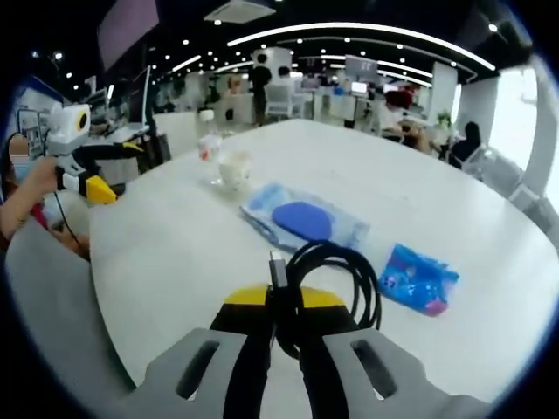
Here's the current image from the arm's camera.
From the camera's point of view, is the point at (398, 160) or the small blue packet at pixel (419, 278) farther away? Checking the small blue packet at pixel (419, 278) against the point at (398, 160), the farther from the camera turns out to be the point at (398, 160).
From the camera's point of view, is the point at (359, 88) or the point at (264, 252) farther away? Checking the point at (264, 252) against the point at (359, 88), the farther from the camera turns out to be the point at (359, 88).
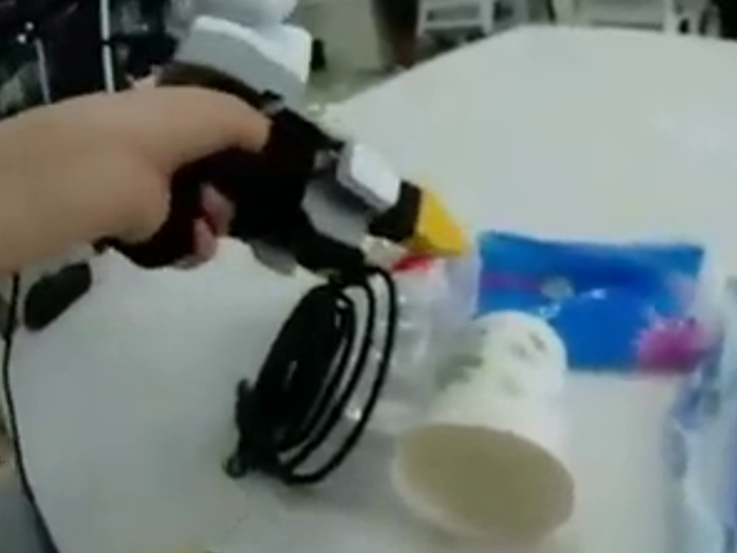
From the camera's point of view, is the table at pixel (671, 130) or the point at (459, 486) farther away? Checking the point at (459, 486) against the table at pixel (671, 130), the farther from the camera turns out to be the table at pixel (671, 130).
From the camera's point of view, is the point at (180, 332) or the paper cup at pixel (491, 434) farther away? Checking the paper cup at pixel (491, 434) against the point at (180, 332), the farther from the camera turns out to be the point at (180, 332).
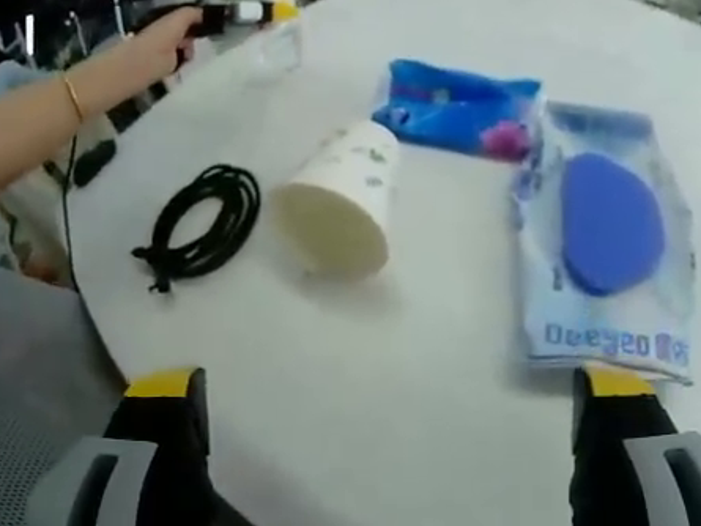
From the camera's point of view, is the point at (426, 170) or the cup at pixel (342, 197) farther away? Checking the cup at pixel (342, 197) against the point at (426, 170), the farther from the camera turns out to be the point at (426, 170).
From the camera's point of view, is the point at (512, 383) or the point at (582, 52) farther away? Checking the point at (582, 52) against the point at (512, 383), the farther from the camera turns out to be the point at (582, 52).
